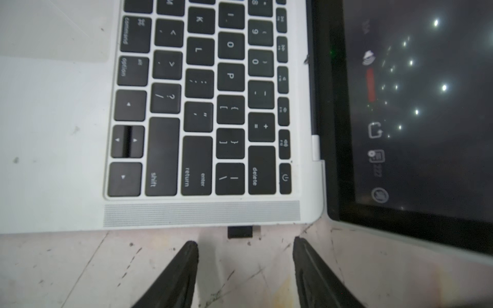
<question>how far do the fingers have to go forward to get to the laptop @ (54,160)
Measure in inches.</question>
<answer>0.5</answer>
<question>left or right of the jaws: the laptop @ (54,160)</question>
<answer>left</answer>
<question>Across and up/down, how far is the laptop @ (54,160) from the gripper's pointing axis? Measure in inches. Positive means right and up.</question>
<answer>[-3.9, 1.7]</answer>
